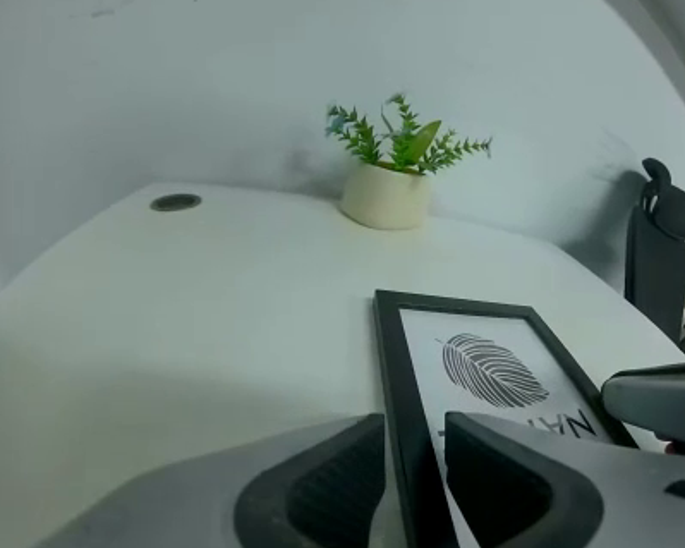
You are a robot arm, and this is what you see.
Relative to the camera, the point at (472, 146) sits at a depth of 322 millimeters.
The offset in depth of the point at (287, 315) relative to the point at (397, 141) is -138 millimeters.
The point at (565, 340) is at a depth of 179 millimeters.
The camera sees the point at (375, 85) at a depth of 353 millimeters.
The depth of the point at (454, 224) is 438 millimeters.
